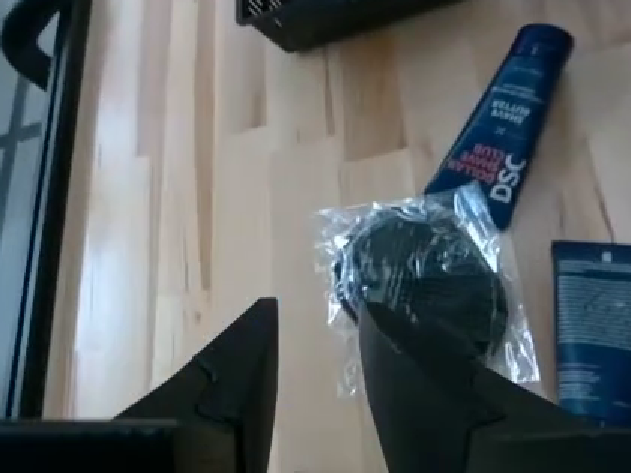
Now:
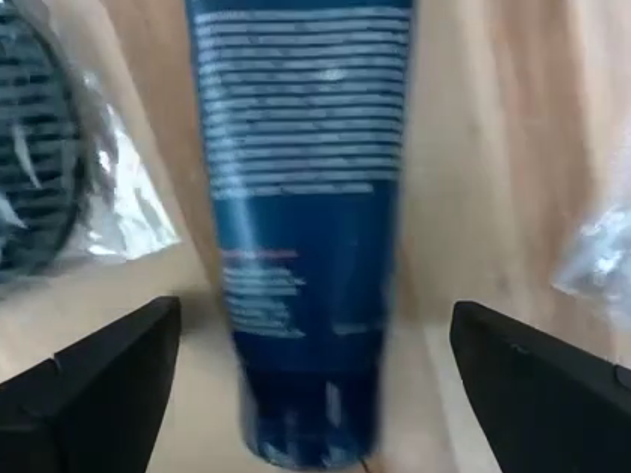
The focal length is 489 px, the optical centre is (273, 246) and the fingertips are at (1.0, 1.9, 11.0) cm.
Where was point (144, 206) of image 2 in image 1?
[529, 357]
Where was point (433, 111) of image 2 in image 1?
out of view
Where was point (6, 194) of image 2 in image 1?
[469, 335]
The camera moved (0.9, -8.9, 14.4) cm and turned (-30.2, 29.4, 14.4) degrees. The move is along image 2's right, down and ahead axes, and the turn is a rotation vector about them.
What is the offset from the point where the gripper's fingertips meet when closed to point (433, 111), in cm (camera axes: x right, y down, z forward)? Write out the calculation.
In image 1: out of view, so can't triangulate
Depth by eye ≈ 10.0 cm
Right of the camera = (x - centre x) × depth / focal length = (433 - 273) × 10.0 / 489 = 3.3 cm
Down from the camera = (y - centre y) × depth / focal length = (111 - 246) × 10.0 / 489 = -2.8 cm
Offset = (right, down, depth) - fingertips = (3.3, -2.8, 10.0) - (1.0, 1.9, 11.0) = (2.3, -4.7, -1.0) cm
Between the fingers? no
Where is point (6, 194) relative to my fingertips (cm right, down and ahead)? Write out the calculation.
In image 1: (469, 335)
Lens distortion: small
With the camera's turn undone = (469, 335) rotated by (30.2, -29.4, -14.4) degrees = (190, 49)
Parallax in x = 190 - 6 = 184 px
Pixels from centre = 190 - 273 = -83 px
Depth = (focal length × move right - pixels from centre × move ahead) / parallax = (489 × 0.9 - (-83) × 14.4) / 184 = (440.1 - (-1195.2)) / 184 = 1635.3 / 184 = 8.9 cm
Right of the camera = (x - centre x) × depth / focal length = (6 - 273) × 8.9 / 489 = -4.9 cm
Down from the camera = (y - centre y) × depth / focal length = (194 - 246) × 8.9 / 489 = -0.9 cm
Offset = (right, down, depth) - fingertips = (-4.9, -0.9, 8.9) - (1.0, 1.9, 11.0) = (-5.9, -2.8, -2.1) cm
Between the fingers? no
